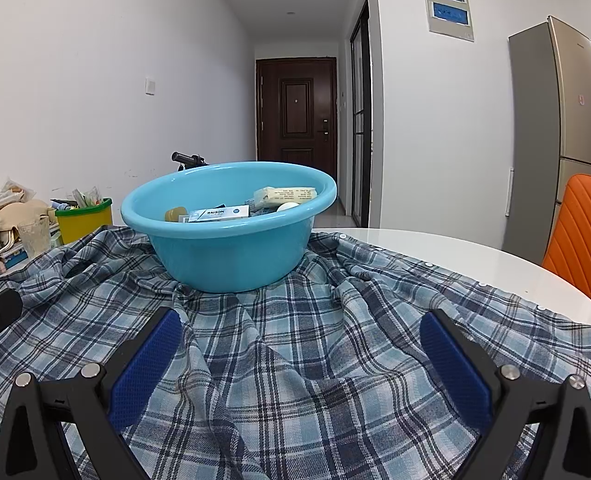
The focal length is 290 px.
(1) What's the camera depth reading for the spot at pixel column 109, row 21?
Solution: 29 inches
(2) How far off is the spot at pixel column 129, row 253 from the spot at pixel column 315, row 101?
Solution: 157 inches
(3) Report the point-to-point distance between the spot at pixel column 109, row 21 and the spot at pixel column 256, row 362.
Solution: 55 inches
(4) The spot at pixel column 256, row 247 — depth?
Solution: 12 inches
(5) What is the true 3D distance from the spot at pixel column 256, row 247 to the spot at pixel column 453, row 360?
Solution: 10 inches
